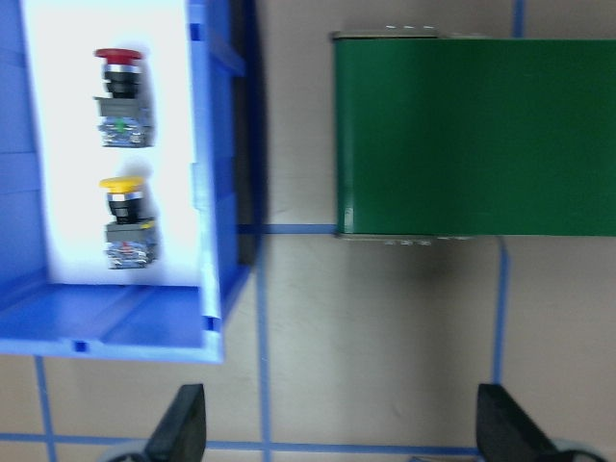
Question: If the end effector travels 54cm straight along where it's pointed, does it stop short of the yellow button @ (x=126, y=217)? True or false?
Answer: False.

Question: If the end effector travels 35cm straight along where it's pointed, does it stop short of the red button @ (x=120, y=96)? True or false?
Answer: False.

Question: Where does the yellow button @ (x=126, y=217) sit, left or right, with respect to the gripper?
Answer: left

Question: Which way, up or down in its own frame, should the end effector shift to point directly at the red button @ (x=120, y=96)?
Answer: Up.

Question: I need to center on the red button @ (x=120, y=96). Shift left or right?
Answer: left

